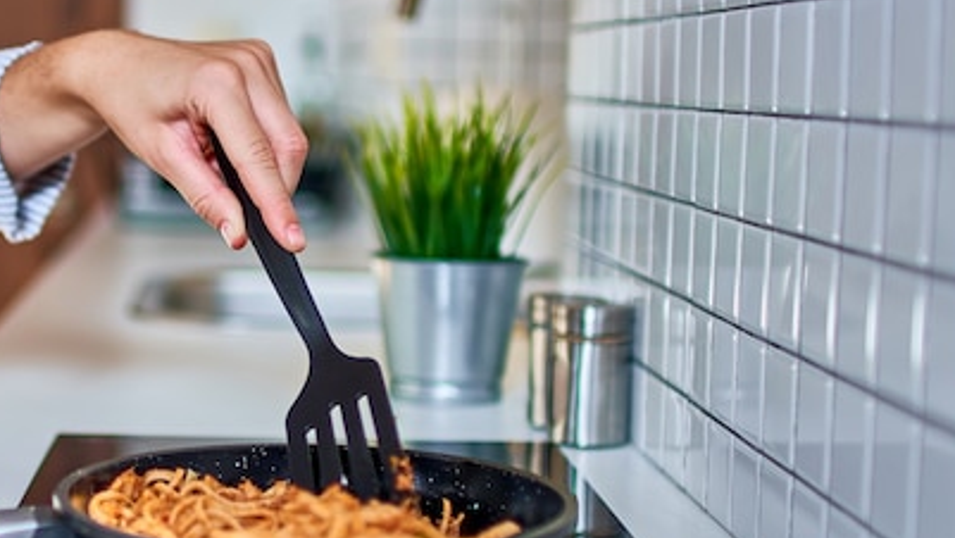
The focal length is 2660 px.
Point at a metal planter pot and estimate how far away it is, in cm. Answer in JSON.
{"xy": [446, 327], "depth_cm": 177.0}
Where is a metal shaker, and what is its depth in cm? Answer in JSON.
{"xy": [591, 372], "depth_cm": 157.4}
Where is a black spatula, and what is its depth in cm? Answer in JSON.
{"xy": [325, 382], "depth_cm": 132.8}
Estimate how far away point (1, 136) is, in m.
1.729
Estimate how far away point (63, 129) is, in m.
1.702
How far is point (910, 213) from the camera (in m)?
1.122
